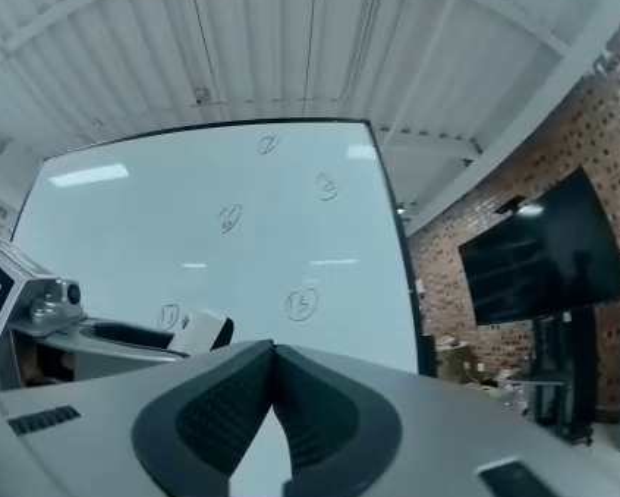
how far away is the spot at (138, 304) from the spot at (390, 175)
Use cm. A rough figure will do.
254 cm
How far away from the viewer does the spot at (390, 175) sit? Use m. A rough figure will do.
2.37 m
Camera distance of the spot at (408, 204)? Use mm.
3044 mm
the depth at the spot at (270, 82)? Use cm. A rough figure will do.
129 cm
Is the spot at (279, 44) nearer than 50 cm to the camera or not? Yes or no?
no
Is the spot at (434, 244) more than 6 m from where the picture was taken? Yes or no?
no
